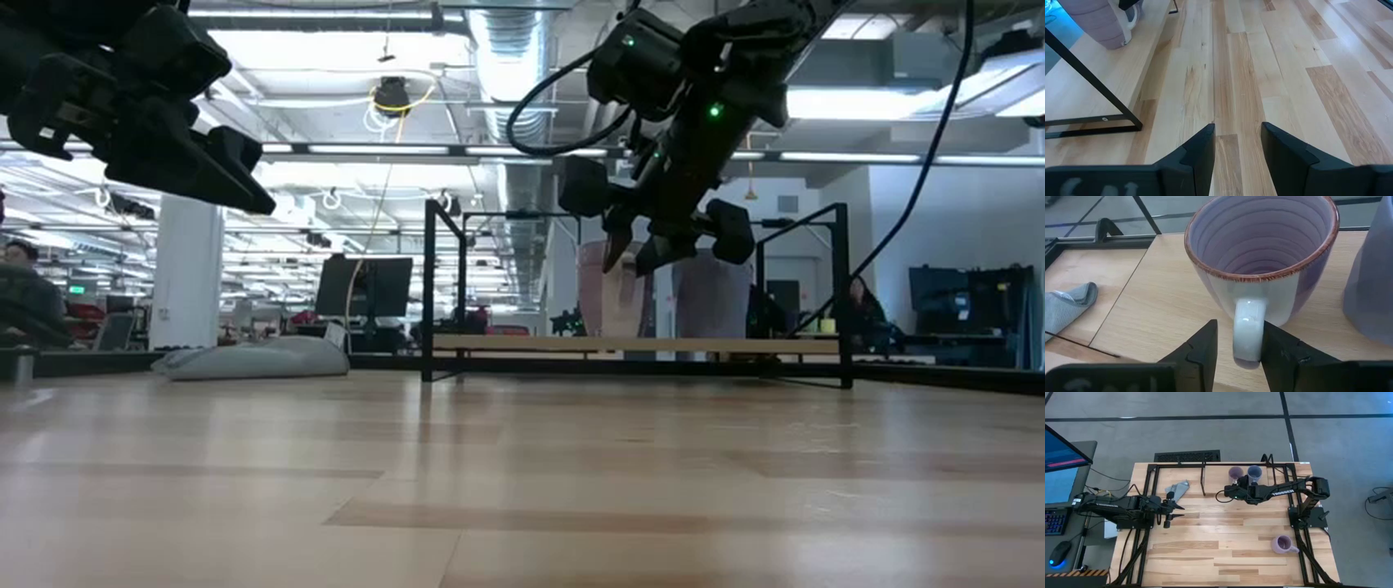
**How deep is the purple mug seen at (x=1263, y=245) relative to the fingertips, in the gripper's pointing direction?**
roughly 5.6 cm

**Is the gripper currently to the right of the purple mug seen at (x=1263, y=245), so that it must move left? (Y/N)**
N

